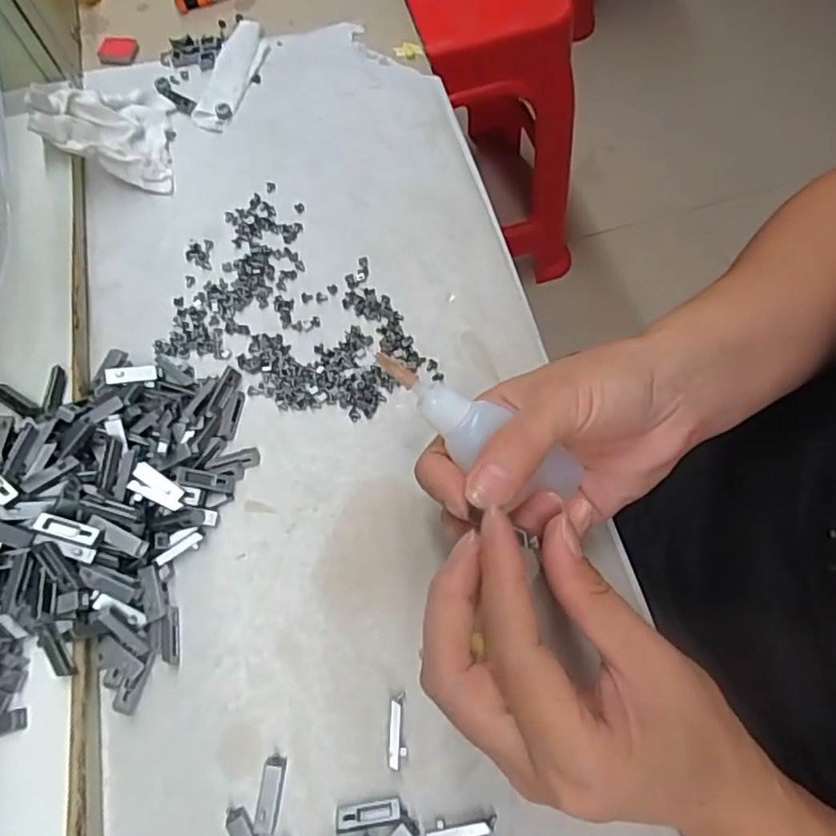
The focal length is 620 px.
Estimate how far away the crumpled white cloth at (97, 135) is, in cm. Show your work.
Opposite edges: (28, 128), (172, 128)
Actual span ≈ 8.3 cm
Span in the image = 172 - 28 = 144 px
Depth = focal length × actual span / span in the image = 620 × 8.3 / 144 = 35.7 cm
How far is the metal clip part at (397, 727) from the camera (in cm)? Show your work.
Opposite edges: (397, 693), (397, 771)
Actual span ≈ 3.1 cm
Span in the image = 771 - 693 = 78 px
Depth = focal length × actual span / span in the image = 620 × 3.1 / 78 = 24.6 cm
